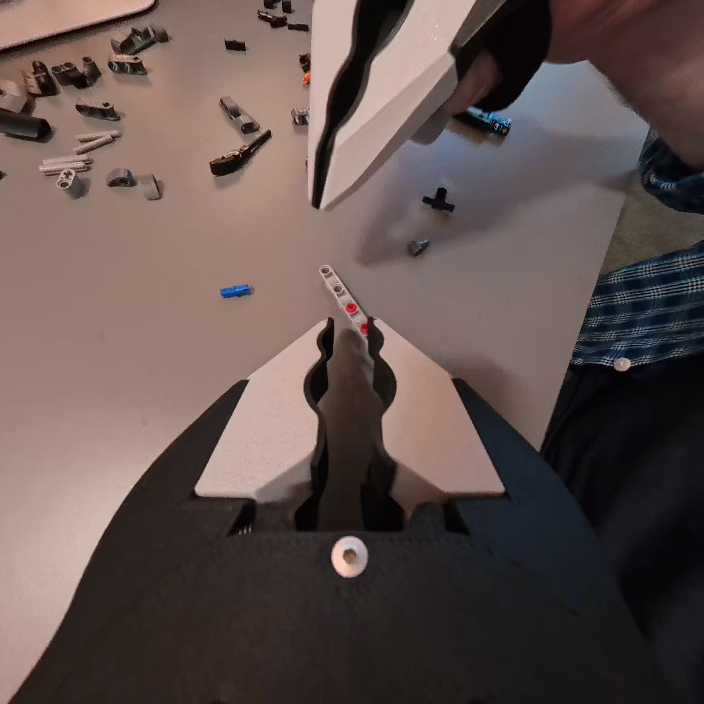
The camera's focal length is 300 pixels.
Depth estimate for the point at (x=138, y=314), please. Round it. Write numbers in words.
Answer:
sixteen centimetres
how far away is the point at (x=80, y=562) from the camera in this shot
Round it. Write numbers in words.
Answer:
twelve centimetres
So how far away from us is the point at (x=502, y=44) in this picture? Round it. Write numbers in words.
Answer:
ten centimetres
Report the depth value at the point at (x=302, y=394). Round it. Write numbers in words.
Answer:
nine centimetres
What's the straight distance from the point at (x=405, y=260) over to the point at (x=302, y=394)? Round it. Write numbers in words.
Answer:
fourteen centimetres
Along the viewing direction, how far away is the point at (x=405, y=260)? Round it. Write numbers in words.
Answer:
twenty centimetres
